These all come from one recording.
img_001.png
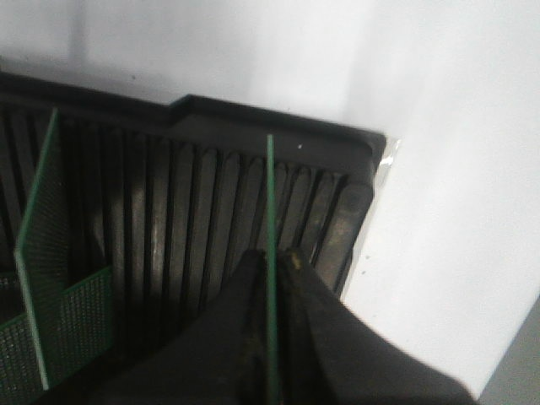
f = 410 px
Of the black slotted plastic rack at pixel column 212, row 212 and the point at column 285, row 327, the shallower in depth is the point at column 285, row 327.
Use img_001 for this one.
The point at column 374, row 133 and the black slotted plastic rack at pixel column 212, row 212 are 80 mm apart.
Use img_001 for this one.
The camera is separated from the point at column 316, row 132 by 188 mm.
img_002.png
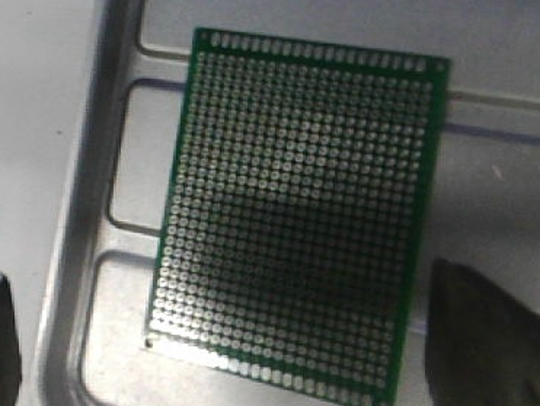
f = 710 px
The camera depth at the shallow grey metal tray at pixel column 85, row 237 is 180 mm.
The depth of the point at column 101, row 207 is 180 mm.
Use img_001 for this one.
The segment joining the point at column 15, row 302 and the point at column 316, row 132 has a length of 172 mm.
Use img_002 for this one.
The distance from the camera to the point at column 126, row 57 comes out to 178 mm.
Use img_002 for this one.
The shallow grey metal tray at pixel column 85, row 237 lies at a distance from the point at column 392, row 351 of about 78 mm.
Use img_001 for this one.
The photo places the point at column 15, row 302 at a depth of 209 mm.
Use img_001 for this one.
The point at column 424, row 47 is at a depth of 169 mm.
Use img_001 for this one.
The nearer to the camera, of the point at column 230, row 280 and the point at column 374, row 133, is the point at column 230, row 280.
